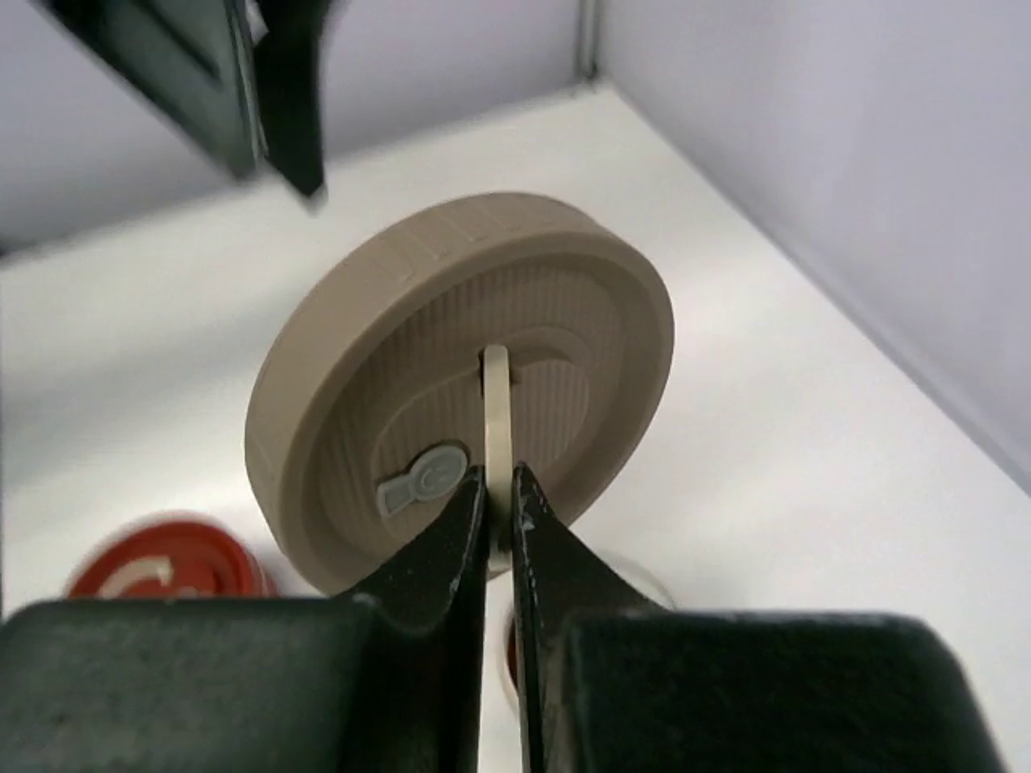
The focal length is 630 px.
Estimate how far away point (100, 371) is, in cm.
53.1
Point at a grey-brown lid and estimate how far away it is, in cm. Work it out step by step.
Location: (366, 390)
Edges: (245, 440), (671, 314)
Apparent size = sqrt((671 - 245)**2 + (440 - 314)**2) = 444 px
Actual size ~ 10.2 cm
Depth = focal length * actual size / apparent size = 630 * 10.2 / 444 = 14.5 cm
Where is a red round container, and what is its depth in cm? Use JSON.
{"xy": [169, 559], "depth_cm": 38.2}
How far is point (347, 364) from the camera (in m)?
0.120
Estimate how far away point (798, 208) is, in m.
0.588
